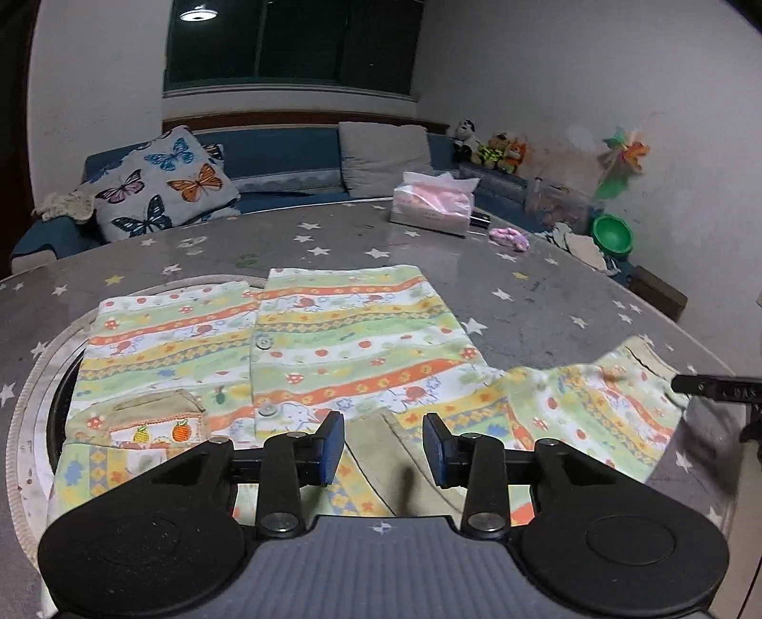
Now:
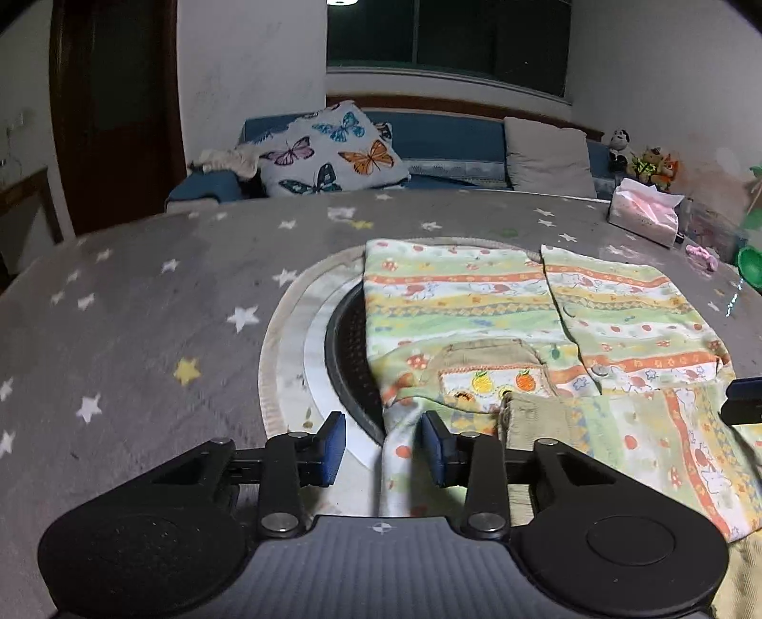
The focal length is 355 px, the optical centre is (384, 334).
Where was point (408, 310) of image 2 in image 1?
[108, 370]
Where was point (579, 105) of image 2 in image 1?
[425, 101]
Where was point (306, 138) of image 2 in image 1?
[137, 172]
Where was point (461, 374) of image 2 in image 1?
[126, 431]
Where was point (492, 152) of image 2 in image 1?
[327, 159]
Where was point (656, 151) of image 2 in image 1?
[502, 137]
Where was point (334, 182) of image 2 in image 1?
[163, 214]
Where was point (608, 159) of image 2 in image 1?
[452, 151]
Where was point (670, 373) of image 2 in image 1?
[376, 397]
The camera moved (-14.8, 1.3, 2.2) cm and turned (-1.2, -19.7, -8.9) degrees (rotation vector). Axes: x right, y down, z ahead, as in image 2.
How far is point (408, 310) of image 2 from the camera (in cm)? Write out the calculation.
In image 1: (108, 370)
Lens distortion: too large to triangulate
Depth by eye: about 24.9 cm
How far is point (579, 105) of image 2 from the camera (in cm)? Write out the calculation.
In image 1: (425, 101)
Lens distortion: too large to triangulate
Depth by eye: about 214.5 cm
